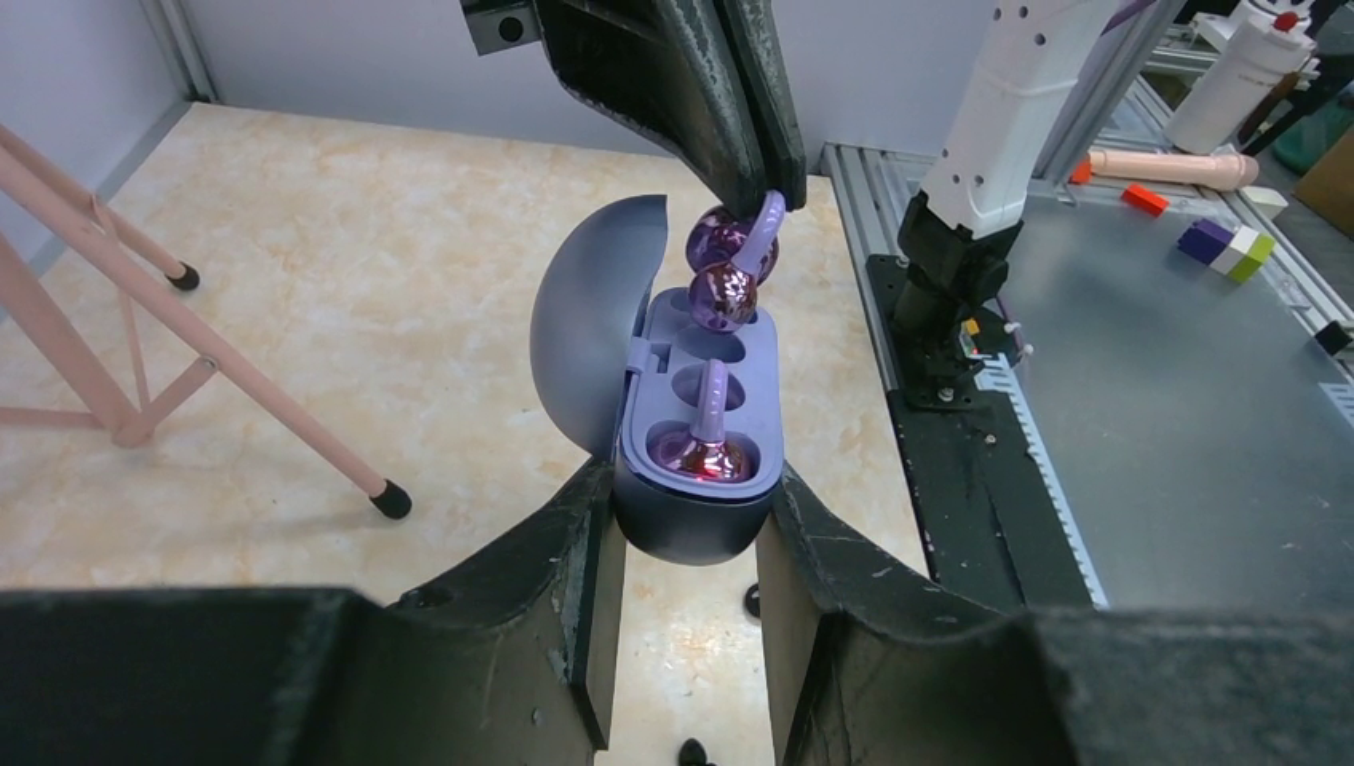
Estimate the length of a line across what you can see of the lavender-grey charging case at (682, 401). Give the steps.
Actual size ≈ 6.2 cm
Opposite edges: (574, 231), (761, 524)
Size in pixels = √((761 - 574)² + (524 - 231)²) = 348 px
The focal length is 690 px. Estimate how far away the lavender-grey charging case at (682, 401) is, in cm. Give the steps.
Distance from the camera = focal length · actual size / size in pixels = 690 · 6.2 / 348 = 12.3 cm
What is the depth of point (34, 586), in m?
0.407
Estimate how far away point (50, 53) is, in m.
0.584
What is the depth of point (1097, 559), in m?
0.522
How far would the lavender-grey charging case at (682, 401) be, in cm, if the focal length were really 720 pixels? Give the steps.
Distance from the camera = focal length · actual size / size in pixels = 720 · 6.2 / 348 = 12.8 cm
